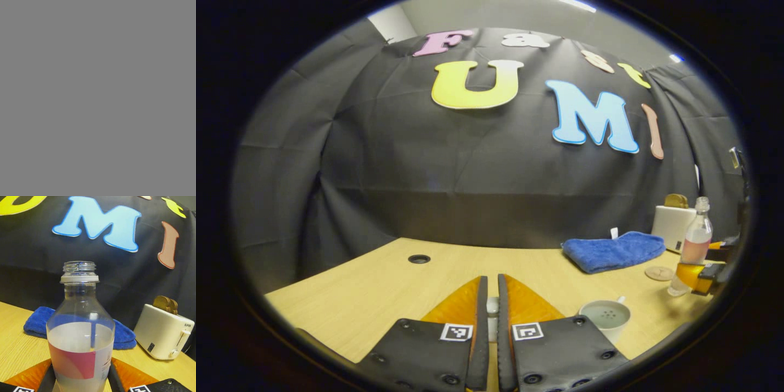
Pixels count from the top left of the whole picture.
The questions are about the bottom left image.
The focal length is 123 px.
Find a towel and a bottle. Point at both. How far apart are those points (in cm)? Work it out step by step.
Towel: at (38, 322), depth ≈ 32.8 cm
Bottle: at (80, 337), depth ≈ 8.3 cm
Offset in the image plane ≈ 11.8 cm
Depth offset = 32.8 - 8.3 = 24.5 cm
Straight-line distance = sqrt(offset in the image plane^2 + depth offset^2) = sqrt(11.8^2 + 24.5^2) = 27.2 cm
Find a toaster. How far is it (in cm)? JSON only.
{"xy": [164, 331], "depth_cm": 28.6}
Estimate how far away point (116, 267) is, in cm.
45.7
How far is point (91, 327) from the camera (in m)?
0.086
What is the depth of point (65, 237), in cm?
40.4
